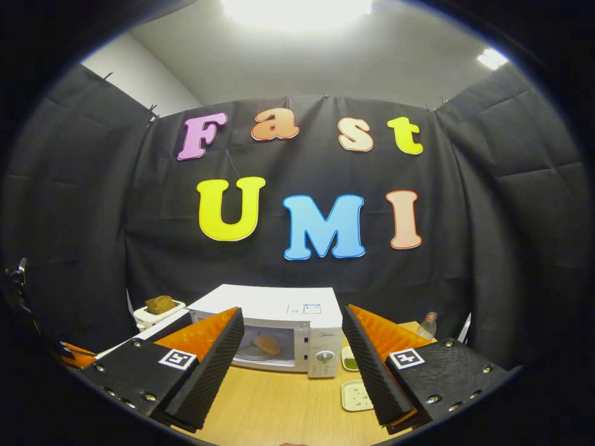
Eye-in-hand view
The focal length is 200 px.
Prompt: What's the distance from my viewpoint to the surface at (282, 114)? Answer in centimetres.
Response: 89.0cm

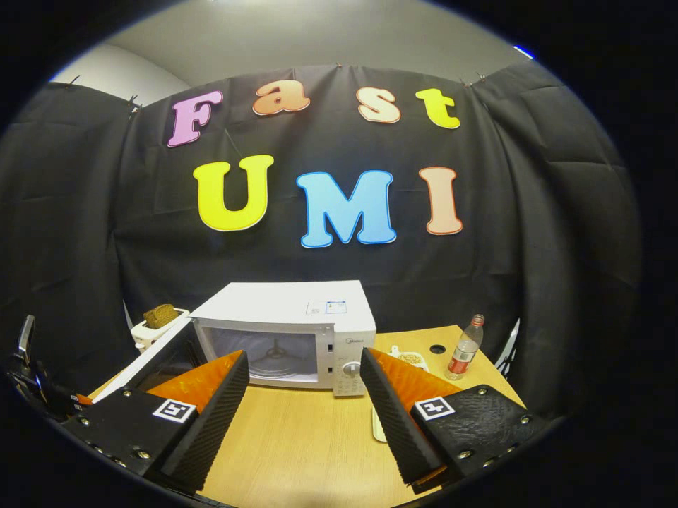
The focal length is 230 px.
Prompt: What's the distance from my viewpoint to the surface at (423, 240)? Answer in centimetres.
Response: 83.3cm

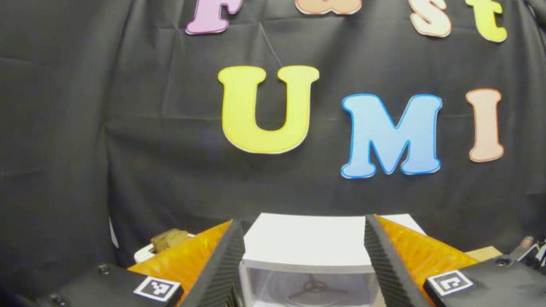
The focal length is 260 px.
Prompt: What's the distance from my viewpoint to the surface at (393, 40)? Answer in centimetres.
Response: 75.5cm

